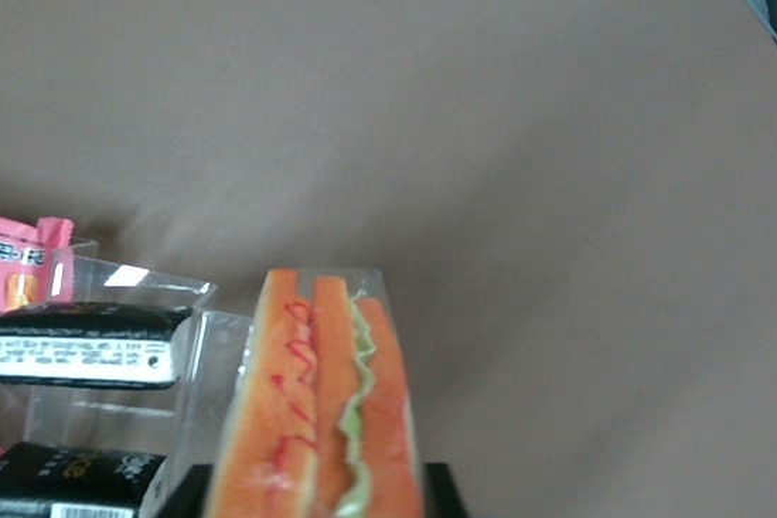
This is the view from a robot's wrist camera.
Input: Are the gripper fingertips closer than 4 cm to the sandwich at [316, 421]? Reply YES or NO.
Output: YES
